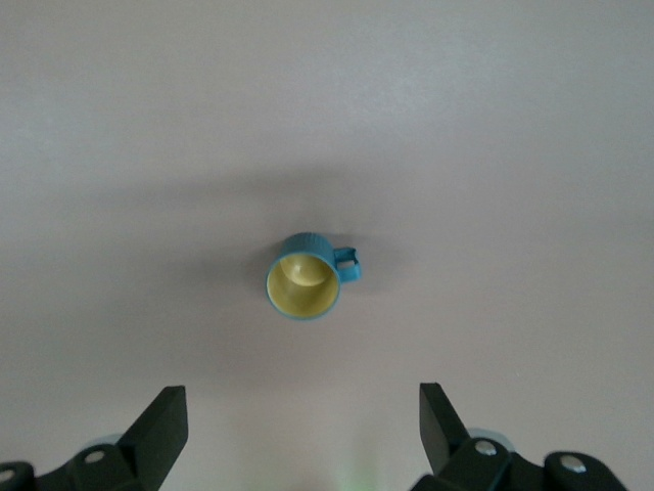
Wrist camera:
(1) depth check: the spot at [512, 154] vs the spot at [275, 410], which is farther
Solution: the spot at [275, 410]
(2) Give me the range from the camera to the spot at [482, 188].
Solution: 50.0 centimetres
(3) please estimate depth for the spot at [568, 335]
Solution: 55.5 centimetres
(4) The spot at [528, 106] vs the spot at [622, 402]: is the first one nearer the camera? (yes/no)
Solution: yes
